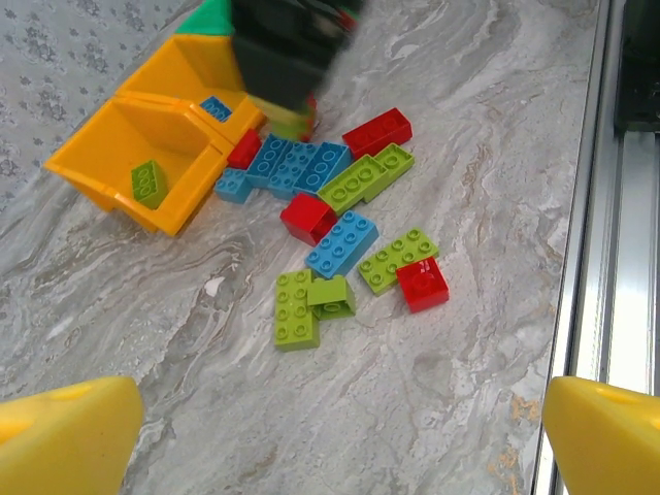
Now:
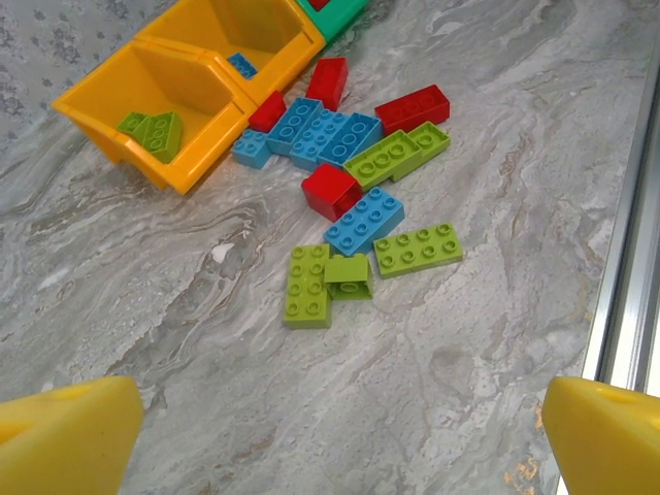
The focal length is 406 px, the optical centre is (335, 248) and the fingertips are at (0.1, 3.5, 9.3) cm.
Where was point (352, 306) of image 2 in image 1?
[337, 324]
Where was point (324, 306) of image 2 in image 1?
[310, 327]
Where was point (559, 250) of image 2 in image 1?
[521, 251]
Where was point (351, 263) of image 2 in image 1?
[331, 285]
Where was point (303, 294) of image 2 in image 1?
[290, 318]
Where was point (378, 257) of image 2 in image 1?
[366, 276]
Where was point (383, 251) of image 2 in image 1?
[366, 270]
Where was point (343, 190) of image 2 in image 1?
[319, 216]
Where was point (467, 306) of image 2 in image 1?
[442, 313]
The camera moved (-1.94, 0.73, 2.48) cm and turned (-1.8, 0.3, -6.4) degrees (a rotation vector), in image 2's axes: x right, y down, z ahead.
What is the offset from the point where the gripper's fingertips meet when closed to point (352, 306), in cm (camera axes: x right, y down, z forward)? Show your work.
Match in image 1: (337, 324)
Lens distortion: small
Corrected for the turn = (337, 324) rotated by (1.8, -0.3, 6.4) degrees = (327, 311)
Shift in x = 327 - 352 = -25 px
Pixels from centre = 327 - 335 = -8 px
Depth = (focal length * move right - pixels from centre * move ahead) / shift = (406 * (-1.94) - (-8) * 2.48) / (-25) = (-787.64 - (-19.84)) / (-25) = -767.8 / (-25) = 30.7 cm
Right of the camera = (x - centre x) * depth / focal length = (352 - 335) * 30.7 / 406 = 1.3 cm
Down from the camera = (y - centre y) * depth / focal length = (306 - 248) * 30.7 / 406 = 4.4 cm
From the fingertips = (right, down, depth) - fingertips = (1.3, 4.4, 30.7) - (0.1, 3.5, 9.3) = (1.2, 0.9, 21.4) cm
Between the fingers? no
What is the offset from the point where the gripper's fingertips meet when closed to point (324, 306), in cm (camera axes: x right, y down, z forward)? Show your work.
Match in image 1: (310, 327)
Lens distortion: small
Corrected for the turn = (310, 327) rotated by (1.8, -0.3, 6.4) degrees = (300, 311)
Shift in x = 300 - 324 = -24 px
Pixels from centre = 300 - 335 = -35 px
Depth = (focal length * move right - pixels from centre * move ahead) / shift = (406 * (-1.94) - (-35) * 2.48) / (-24) = (-787.64 - (-86.8)) / (-24) = -700.84 / (-24) = 29.2 cm
Right of the camera = (x - centre x) * depth / focal length = (324 - 335) * 29.2 / 406 = -0.8 cm
Down from the camera = (y - centre y) * depth / focal length = (306 - 248) * 29.2 / 406 = 4.2 cm
From the fingertips = (right, down, depth) - fingertips = (-0.8, 4.2, 29.2) - (0.1, 3.5, 9.3) = (-0.9, 0.7, 19.9) cm
Between the fingers? no
